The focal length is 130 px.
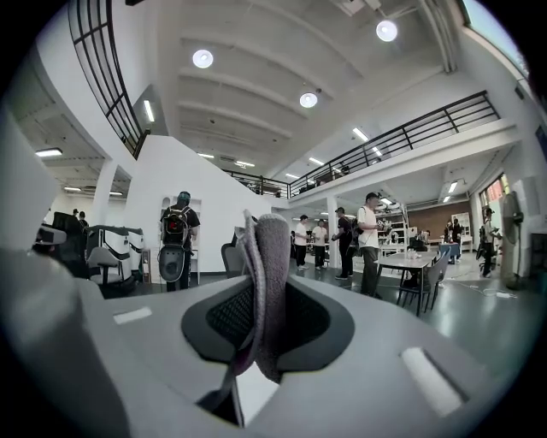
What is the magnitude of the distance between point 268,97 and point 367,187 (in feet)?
16.397

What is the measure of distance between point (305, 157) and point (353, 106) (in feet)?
12.253

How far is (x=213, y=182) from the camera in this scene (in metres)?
3.216

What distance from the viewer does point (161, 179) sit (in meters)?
2.547

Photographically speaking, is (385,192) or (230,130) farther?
(230,130)

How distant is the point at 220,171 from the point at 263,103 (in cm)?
384.0

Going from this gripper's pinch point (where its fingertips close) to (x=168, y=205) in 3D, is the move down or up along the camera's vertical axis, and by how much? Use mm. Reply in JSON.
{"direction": "up", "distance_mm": 237}

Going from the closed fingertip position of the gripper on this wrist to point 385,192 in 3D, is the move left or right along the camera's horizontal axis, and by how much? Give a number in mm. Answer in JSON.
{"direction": "right", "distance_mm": 3804}

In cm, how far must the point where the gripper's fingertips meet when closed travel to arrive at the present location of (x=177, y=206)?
197.2

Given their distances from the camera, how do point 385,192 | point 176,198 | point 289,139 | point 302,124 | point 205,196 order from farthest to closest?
point 289,139, point 302,124, point 385,192, point 205,196, point 176,198

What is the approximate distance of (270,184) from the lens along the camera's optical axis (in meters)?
6.234

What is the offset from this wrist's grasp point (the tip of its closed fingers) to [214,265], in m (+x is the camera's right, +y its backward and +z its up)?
(-1.422, -2.834, -1.238)

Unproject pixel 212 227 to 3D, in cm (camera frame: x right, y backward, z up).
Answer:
(-149.3, -304.2, -33.2)

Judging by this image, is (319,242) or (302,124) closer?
(319,242)

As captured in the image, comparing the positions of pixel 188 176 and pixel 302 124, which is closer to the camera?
pixel 188 176

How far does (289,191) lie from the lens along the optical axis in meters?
6.432

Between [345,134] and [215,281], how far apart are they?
286.94 inches

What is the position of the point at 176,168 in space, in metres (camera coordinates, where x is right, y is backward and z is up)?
(-2.440, -2.756, 1.142)

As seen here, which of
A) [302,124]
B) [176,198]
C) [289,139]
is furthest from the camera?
[289,139]

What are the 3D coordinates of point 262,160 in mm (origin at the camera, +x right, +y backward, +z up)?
(-625, -8089, 3492)

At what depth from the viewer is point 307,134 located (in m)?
5.452

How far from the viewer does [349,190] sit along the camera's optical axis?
3503 millimetres

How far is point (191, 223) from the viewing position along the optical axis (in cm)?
163.5

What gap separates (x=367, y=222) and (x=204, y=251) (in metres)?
3.439

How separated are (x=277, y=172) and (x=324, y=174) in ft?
12.164

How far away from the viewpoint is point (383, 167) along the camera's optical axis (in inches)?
98.49

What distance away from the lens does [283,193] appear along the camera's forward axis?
21.702 ft
